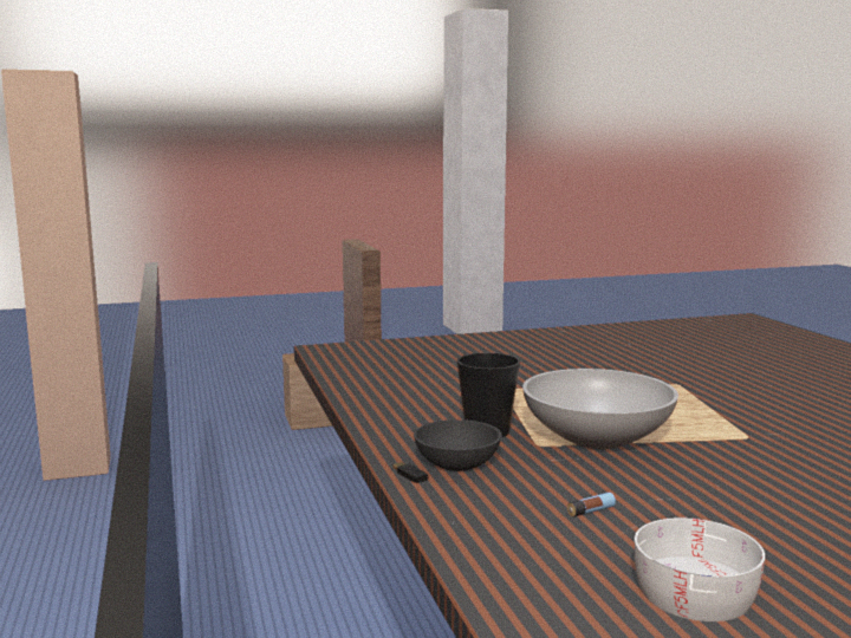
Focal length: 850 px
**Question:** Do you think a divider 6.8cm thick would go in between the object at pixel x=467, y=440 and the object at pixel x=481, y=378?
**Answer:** no

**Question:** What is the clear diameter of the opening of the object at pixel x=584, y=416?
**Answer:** 17.6cm

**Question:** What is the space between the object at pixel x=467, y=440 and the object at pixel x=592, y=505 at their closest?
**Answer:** 12.1cm

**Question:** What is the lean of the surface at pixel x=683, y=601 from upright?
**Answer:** 11°

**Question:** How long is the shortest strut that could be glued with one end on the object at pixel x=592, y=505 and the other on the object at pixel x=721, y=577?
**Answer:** 10.6cm

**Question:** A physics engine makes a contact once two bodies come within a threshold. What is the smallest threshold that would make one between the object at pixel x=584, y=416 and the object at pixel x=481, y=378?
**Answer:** 0.8cm

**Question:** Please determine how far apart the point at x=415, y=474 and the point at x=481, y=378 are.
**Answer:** 16.3cm

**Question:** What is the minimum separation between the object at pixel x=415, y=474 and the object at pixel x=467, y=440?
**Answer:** 1.5cm

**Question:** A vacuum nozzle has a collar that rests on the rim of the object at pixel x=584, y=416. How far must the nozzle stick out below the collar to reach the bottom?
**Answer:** 5.9cm

